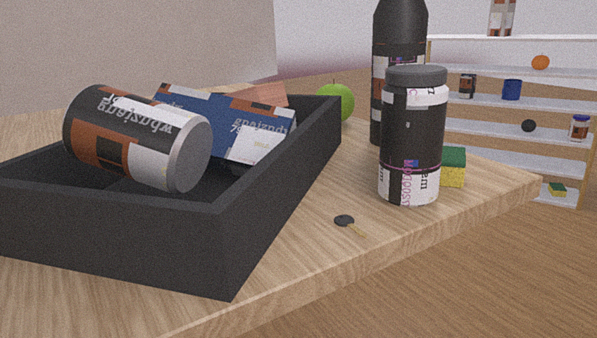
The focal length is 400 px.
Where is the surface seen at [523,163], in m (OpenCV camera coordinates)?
(1.133, -0.027, 2.007)

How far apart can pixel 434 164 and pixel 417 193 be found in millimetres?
35

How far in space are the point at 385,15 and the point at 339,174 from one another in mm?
221

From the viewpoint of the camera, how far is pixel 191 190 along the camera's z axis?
0.48 metres

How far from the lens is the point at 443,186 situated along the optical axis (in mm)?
467

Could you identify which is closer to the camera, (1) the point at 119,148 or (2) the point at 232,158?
(1) the point at 119,148

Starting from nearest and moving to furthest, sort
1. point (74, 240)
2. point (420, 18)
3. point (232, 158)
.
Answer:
point (74, 240) → point (232, 158) → point (420, 18)

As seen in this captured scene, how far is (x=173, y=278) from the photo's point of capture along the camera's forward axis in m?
0.31

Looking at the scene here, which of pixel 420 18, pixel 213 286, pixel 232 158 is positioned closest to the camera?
pixel 213 286

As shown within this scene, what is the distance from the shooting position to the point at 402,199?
416 mm

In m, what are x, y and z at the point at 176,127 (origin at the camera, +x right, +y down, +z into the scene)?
(-0.100, -0.034, 0.325)

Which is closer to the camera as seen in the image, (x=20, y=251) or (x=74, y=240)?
(x=74, y=240)

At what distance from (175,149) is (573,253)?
175.8 centimetres

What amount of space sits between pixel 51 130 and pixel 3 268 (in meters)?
0.50

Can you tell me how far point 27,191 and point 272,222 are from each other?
203 mm

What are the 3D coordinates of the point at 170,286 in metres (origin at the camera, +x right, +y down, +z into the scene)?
(-0.100, 0.092, 0.311)

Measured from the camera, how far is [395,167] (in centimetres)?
40.8

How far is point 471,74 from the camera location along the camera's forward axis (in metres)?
1.99

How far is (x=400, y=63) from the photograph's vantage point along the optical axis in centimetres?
54.6

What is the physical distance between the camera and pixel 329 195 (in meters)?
0.46

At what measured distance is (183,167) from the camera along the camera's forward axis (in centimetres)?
33.9

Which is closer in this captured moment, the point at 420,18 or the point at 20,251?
the point at 20,251

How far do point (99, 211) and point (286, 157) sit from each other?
170 millimetres
